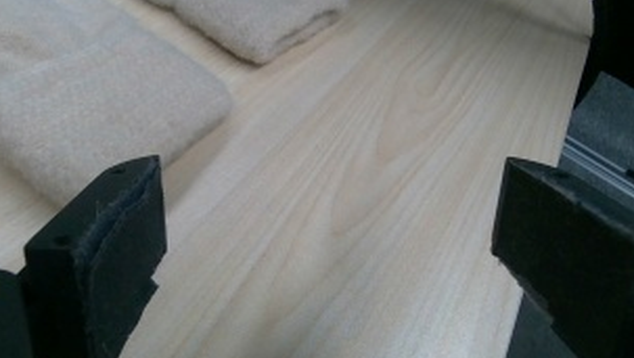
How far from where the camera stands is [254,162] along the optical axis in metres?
0.167

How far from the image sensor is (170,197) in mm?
149

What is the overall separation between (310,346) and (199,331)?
3.2cm

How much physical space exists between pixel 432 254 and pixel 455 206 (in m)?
0.027

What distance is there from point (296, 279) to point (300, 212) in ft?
0.082

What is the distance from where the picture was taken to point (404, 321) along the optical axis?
14.8cm

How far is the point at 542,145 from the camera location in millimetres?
222

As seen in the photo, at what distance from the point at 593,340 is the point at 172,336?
3.88 inches

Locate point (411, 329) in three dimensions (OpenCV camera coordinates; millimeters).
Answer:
(29, 47, 147)

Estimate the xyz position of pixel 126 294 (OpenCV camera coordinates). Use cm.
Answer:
(-3.2, 1.9, 7.5)

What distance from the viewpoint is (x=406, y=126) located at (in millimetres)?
202

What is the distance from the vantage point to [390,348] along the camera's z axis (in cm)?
14.1

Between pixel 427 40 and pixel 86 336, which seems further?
pixel 427 40

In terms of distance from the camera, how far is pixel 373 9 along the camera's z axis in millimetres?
253

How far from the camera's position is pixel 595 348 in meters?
0.076

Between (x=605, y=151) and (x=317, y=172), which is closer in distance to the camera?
(x=317, y=172)

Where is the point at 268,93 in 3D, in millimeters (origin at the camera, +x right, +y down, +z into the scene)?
(-21, -37, 190)

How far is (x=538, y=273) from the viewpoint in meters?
0.089

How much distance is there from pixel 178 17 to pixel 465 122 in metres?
0.143

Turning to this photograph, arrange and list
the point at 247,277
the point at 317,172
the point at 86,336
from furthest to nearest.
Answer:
the point at 317,172 > the point at 247,277 > the point at 86,336

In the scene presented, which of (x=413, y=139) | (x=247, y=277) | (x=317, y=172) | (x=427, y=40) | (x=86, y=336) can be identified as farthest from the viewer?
(x=427, y=40)

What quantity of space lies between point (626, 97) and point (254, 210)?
155.8 centimetres

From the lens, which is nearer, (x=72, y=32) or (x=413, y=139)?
(x=72, y=32)
